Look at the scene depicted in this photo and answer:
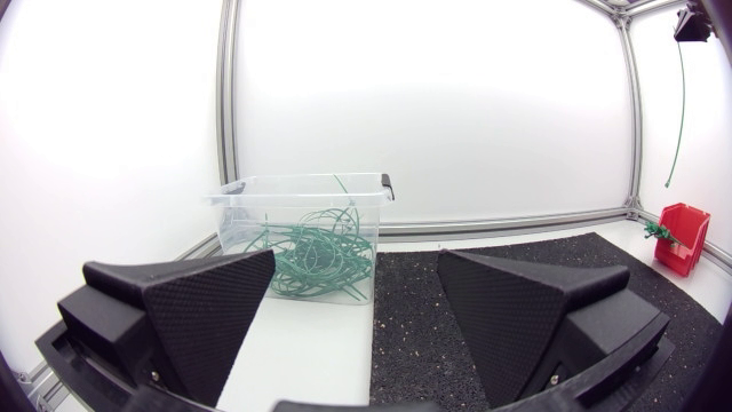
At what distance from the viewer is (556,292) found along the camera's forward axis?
41 millimetres

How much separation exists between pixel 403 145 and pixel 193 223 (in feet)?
1.678

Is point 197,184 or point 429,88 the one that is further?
point 429,88

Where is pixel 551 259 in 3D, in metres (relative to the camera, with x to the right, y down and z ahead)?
(0.393, 0.145, 0.396)

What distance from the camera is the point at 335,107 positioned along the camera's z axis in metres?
0.594

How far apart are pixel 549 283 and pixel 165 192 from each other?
1.768ft

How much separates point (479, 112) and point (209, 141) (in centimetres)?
66.2

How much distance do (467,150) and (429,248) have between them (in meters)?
0.256

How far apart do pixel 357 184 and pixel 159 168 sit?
1.256 ft

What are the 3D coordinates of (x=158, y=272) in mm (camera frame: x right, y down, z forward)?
(-49, 21, 48)

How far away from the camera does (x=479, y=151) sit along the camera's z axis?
1.928 ft

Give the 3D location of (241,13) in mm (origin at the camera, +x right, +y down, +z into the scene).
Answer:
(-317, -485, 556)

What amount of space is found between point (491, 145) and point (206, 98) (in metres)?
0.706

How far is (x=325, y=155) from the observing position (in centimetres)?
61.8

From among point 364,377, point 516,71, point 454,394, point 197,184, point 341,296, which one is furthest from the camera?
point 516,71

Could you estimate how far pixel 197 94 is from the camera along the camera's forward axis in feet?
1.583

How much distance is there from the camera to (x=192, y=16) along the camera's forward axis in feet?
1.336

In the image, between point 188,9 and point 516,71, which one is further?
point 516,71

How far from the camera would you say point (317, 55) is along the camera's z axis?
571 millimetres

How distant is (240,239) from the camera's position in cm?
35.7

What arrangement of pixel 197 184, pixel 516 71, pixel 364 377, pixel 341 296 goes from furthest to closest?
pixel 516 71 → pixel 197 184 → pixel 341 296 → pixel 364 377

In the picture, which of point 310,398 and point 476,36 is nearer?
point 310,398

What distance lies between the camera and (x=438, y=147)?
23.39 inches
